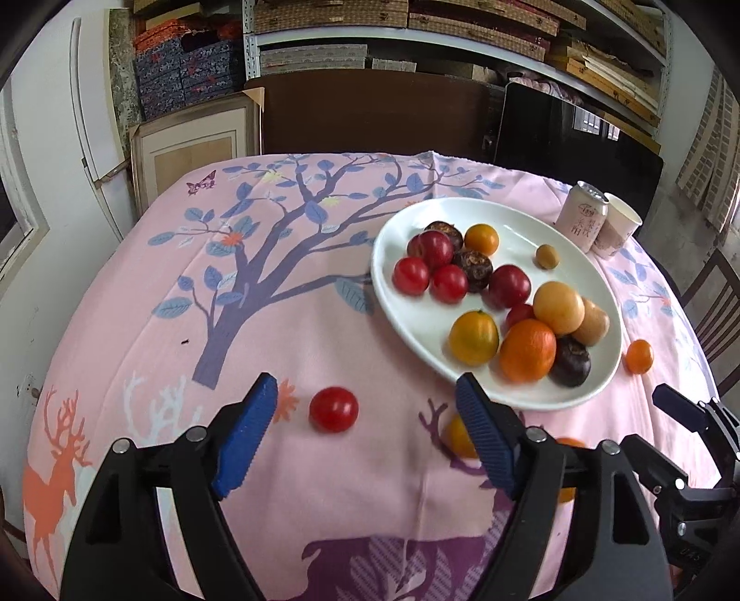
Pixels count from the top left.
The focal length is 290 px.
Should a person facing the camera turn right to look at the small orange seen at (x=527, y=349)?
Answer:
No.
Pulling a string tight with the small orange seen at (x=527, y=349) as the anchor and the red tomato seen at (x=332, y=409) as the far end, which way does it stretch in the image, right or left?
Answer:
Left.
